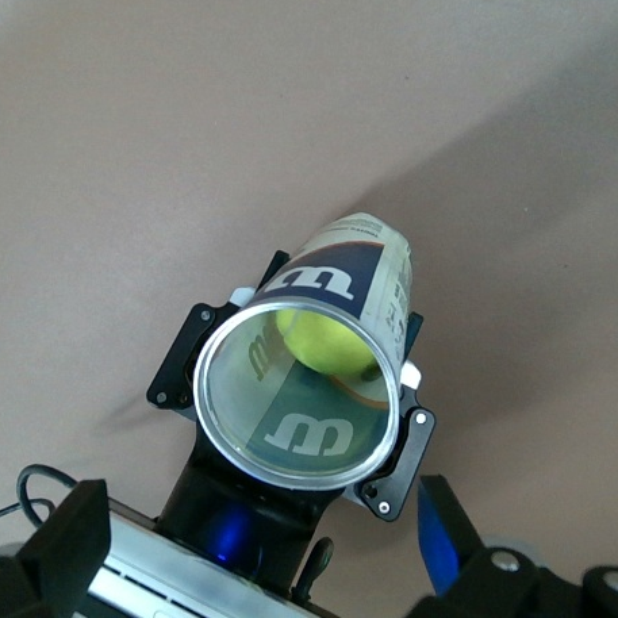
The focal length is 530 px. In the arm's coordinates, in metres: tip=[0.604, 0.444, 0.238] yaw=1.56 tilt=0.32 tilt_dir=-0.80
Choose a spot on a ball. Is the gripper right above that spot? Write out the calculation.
Ball: at (318, 341)
Where the gripper would land: (315, 366)
Offset right in the image ~ 0.001 m
Offset up in the image ~ 0.012 m
Image right, in the arm's axes = (cos(yaw), sin(yaw)) = (cos(1.56), sin(1.56)) = (0.011, 1.000)
Image up, in the arm's axes = (-sin(yaw), cos(yaw)) = (-1.000, 0.011)
Move = offset right * image right + offset up * image up = 0.001 * (0.011, 1.000) + 0.012 * (-1.000, 0.011) = (-0.012, 0.001) m
New position = tip + move = (0.604, 0.444) + (-0.012, 0.001) = (0.592, 0.445) m
Distance to move = sqrt((-0.012)**2 + 0.001**2) = 0.012 m
Lined up (within 0.02 m)? 0.012 < 0.02, so yes
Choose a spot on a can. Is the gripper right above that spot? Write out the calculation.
Can: at (303, 425)
Where the gripper would land: (315, 366)
Offset right in the image ~ 0.001 m
Offset up in the image ~ -0.012 m
Image right, in the arm's axes = (cos(yaw), sin(yaw)) = (cos(1.56), sin(1.56)) = (0.011, 1.000)
Image up, in the arm's axes = (-sin(yaw), cos(yaw)) = (-1.000, 0.011)
Move = offset right * image right + offset up * image up = 0.001 * (0.011, 1.000) + (-0.012) * (-1.000, 0.011) = (0.012, 0.001) m
New position = tip + move = (0.604, 0.444) + (0.012, 0.001) = (0.616, 0.445) m
Distance to move = sqrt(0.012**2 + 0.001**2) = 0.012 m
Lined up (within 0.02 m)? 0.012 < 0.02, so yes
